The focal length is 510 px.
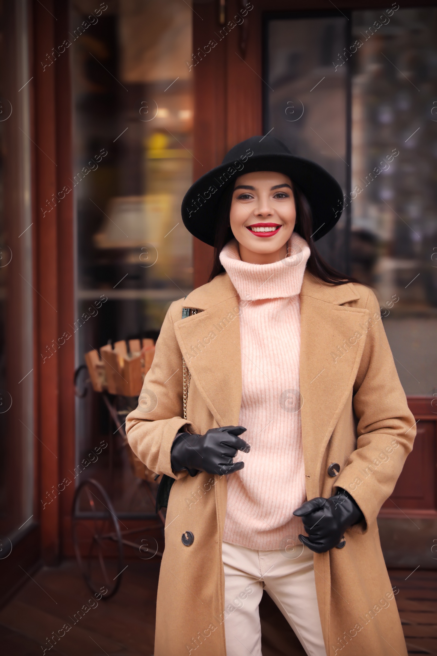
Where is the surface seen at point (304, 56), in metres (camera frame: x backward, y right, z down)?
(-2.66, 0.45, -1.42)

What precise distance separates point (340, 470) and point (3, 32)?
275 centimetres

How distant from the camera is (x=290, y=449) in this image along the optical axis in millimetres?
1528

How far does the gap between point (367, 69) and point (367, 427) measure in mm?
2044

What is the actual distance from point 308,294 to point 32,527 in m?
2.19

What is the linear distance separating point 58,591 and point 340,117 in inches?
114

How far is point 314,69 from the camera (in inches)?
105

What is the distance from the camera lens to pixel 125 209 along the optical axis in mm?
2893

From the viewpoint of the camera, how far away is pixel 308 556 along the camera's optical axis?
1528 millimetres

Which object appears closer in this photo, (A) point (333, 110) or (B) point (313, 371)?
(B) point (313, 371)

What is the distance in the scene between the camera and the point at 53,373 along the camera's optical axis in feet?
9.48

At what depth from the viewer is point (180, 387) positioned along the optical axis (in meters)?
1.71

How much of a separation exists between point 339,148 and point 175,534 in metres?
2.08

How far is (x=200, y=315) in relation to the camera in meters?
1.66

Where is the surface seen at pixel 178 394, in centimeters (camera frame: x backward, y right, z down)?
(-171, -14, 22)

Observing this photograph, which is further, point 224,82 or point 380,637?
point 224,82

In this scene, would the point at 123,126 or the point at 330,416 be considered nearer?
the point at 330,416

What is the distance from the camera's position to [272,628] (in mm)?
2363

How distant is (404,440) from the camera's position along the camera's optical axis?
1.51m

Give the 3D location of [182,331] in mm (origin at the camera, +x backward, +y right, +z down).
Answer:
(-1655, -117, 11)

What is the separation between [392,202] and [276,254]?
1348 millimetres
